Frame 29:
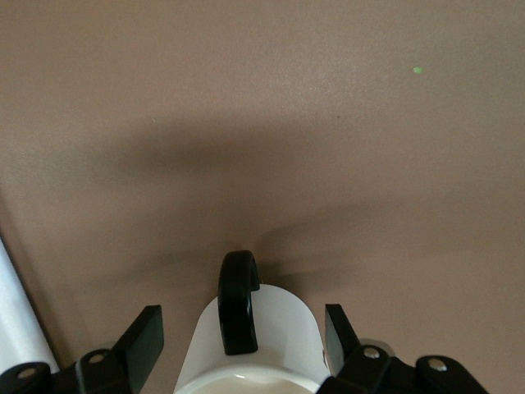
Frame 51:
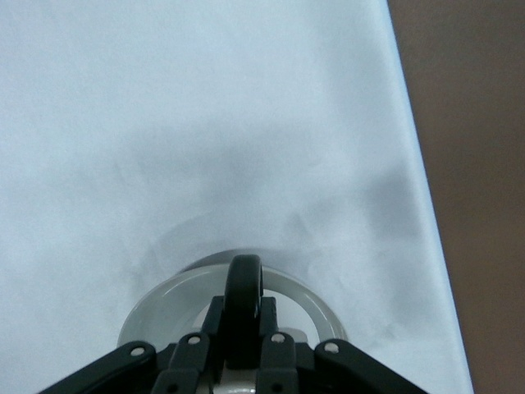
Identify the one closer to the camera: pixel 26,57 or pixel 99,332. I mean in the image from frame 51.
pixel 26,57
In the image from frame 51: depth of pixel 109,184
0.225 m
